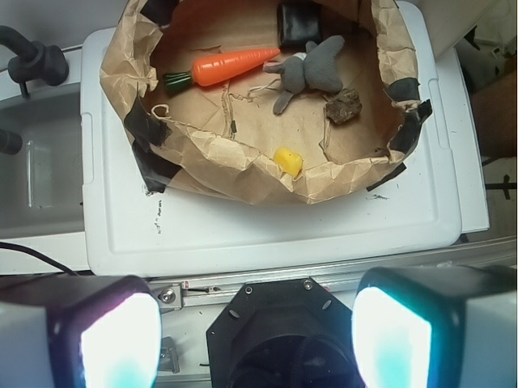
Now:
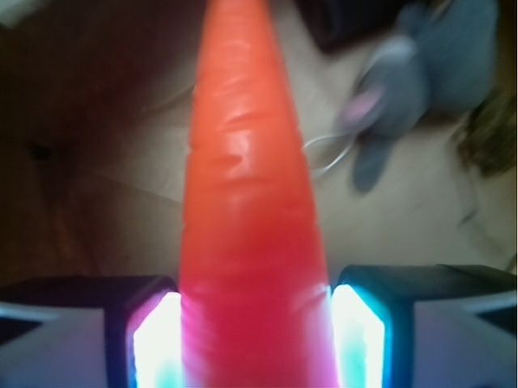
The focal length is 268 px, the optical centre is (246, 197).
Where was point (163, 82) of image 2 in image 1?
[208, 41]
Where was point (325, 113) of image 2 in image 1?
[269, 76]
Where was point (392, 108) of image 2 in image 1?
[288, 75]
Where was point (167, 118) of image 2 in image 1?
[204, 55]
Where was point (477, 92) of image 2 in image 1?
[323, 78]
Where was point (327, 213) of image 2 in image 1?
[255, 117]
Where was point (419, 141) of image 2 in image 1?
[306, 101]
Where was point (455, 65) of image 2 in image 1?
[315, 64]
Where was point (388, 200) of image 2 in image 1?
[284, 121]
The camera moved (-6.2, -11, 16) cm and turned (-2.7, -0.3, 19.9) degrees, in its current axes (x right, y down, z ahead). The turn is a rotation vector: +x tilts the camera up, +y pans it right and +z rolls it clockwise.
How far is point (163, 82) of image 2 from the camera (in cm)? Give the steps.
In image 1: (208, 41)
Lens distortion: too large to triangulate
Depth by eye ≈ 12.6 cm
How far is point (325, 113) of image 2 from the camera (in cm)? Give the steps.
In image 1: (269, 76)
Lens distortion: small
Corrected for the turn = (269, 76) rotated by (2.7, 0.3, -19.9) degrees = (225, 60)
Parallax in x = 225 - 325 = -100 px
Pixels from centre = 225 - 246 = -21 px
Depth = (focal length · move right - pixels from centre · move ahead) / parallax = (268 · (-6.2) - (-21) · 16) / (-100) = (-1661.6 - (-336)) / (-100) = -1325.6 / (-100) = 13.3 cm
